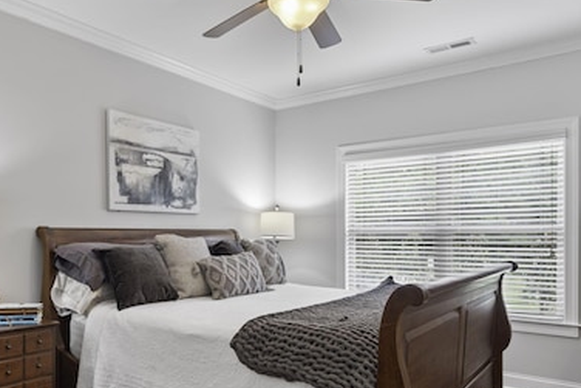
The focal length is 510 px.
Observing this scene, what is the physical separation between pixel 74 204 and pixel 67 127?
0.53m

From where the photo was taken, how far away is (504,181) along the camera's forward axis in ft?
14.3

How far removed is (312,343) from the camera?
6.80 feet

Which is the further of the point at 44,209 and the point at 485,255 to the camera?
the point at 485,255

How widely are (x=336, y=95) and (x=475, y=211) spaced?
5.55 ft

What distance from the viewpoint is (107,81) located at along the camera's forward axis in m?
3.67

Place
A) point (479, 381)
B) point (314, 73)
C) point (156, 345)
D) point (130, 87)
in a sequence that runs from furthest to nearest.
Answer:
1. point (314, 73)
2. point (130, 87)
3. point (479, 381)
4. point (156, 345)

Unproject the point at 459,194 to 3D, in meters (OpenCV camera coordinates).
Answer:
(1.41, 0.00, 4.56)

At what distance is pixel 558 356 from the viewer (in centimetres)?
406

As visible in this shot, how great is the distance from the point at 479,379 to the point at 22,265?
9.19 feet

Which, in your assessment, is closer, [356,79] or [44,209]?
[44,209]

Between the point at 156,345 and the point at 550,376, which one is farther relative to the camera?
the point at 550,376

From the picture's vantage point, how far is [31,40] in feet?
10.3

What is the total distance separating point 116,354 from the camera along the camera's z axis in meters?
2.70

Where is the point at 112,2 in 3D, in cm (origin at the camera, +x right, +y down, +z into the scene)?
(-111, -119, 312)

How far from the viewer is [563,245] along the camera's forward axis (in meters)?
4.10

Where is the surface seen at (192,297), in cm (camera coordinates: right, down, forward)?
(-64, 67, 325)

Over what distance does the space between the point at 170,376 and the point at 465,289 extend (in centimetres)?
154

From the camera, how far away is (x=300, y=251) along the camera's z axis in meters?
5.32

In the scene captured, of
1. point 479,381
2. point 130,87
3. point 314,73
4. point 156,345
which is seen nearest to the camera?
point 156,345

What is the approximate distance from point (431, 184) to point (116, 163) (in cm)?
271

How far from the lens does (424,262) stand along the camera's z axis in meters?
4.70

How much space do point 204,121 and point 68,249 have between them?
1.93 metres
